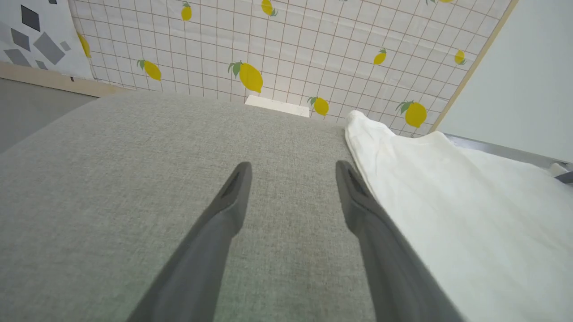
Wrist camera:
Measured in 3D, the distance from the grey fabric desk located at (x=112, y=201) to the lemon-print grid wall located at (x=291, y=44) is 65 centimeters.
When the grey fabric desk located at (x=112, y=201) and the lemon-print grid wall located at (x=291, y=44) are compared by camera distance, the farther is the lemon-print grid wall.
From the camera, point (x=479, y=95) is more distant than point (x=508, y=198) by 68 centimeters.
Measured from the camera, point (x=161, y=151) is 19 centimeters away.
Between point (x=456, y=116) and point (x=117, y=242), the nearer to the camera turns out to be point (x=117, y=242).
